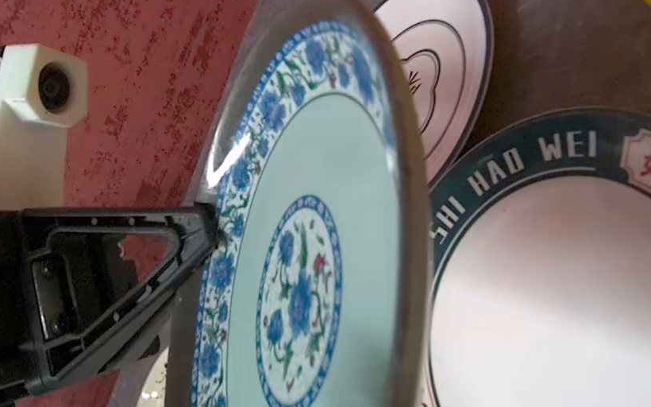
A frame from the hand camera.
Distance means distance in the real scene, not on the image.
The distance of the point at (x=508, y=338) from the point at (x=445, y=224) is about 3 in.
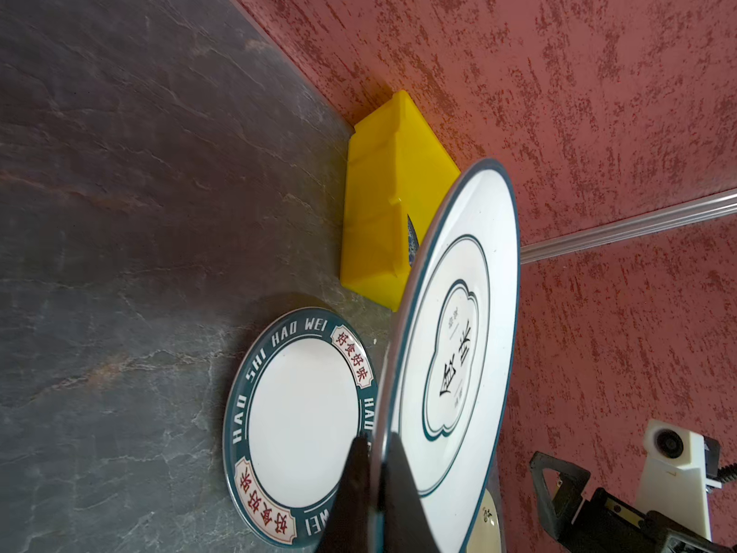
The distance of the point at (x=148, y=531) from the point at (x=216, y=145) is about 10 in.
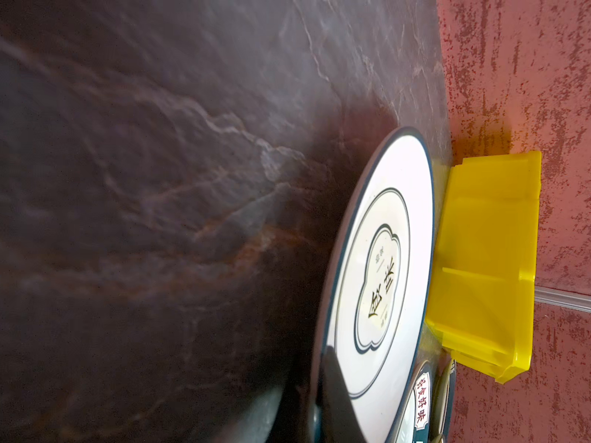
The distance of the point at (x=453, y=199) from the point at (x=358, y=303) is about 11 in.
